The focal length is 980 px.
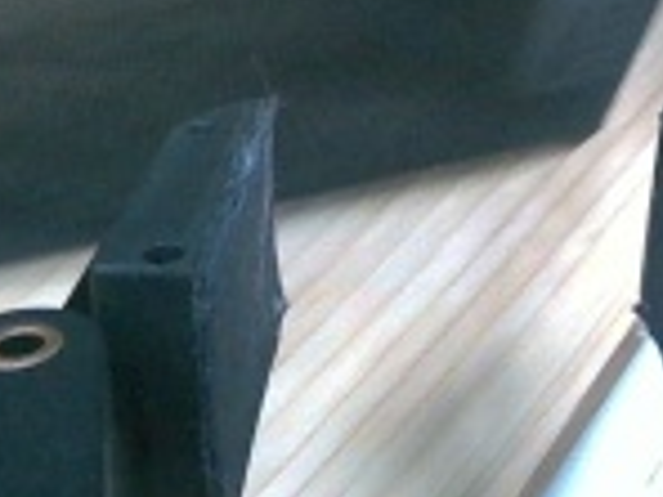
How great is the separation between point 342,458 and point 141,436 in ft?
0.235

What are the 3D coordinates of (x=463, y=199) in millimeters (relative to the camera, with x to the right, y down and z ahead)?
(21, -8, 155)

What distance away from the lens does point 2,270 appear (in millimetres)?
152

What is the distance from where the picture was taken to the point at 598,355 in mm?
143

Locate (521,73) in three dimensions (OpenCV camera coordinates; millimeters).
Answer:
(27, -25, 136)

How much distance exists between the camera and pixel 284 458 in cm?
14.0

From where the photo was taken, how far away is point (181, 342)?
0.071 m

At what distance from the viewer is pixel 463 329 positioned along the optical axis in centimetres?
14.6

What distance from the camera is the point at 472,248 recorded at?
0.151m

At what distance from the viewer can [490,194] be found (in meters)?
0.155

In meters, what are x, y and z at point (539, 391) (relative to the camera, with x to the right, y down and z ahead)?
(0.030, 0.020, 0.141)

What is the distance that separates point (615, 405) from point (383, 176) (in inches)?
1.93

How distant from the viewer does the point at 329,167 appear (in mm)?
149

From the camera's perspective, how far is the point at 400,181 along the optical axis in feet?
0.515
